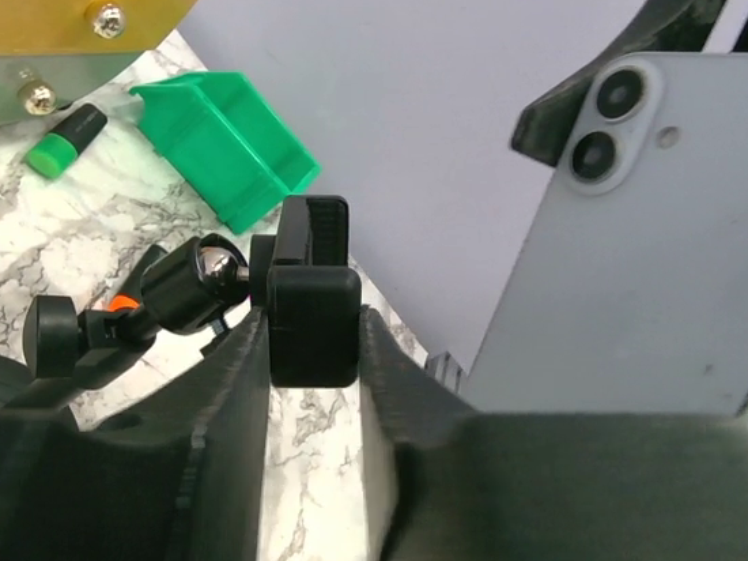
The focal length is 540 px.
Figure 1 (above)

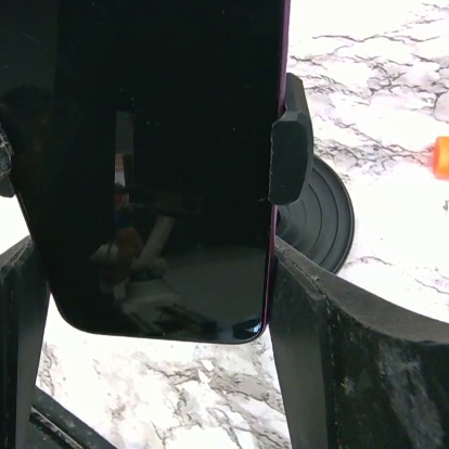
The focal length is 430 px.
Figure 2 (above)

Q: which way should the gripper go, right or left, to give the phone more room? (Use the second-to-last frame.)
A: left
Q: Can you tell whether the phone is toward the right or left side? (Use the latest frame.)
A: left
